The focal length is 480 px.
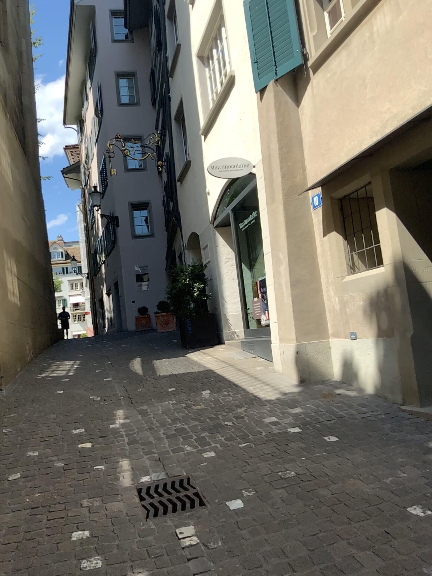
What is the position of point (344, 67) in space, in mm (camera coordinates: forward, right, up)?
(4898, 1301, 2235)

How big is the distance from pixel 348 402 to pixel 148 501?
229cm

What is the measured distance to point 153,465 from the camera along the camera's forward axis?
347cm

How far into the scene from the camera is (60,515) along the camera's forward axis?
111 inches

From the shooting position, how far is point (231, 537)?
2.48 meters

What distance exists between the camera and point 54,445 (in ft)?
13.1

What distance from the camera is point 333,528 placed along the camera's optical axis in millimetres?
2439

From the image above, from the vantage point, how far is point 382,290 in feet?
14.7

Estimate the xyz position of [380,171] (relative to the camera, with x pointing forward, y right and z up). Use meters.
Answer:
(4.48, 1.53, 1.08)

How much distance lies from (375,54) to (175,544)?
4.27 m

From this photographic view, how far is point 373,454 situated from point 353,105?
3257 millimetres

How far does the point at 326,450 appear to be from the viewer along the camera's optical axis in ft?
11.3

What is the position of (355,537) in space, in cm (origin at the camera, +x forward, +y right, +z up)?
(234, 68, -123)

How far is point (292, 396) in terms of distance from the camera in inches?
196

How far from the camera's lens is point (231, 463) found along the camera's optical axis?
3.39m

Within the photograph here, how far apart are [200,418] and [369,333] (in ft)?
6.06

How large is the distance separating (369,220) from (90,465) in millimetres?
3391
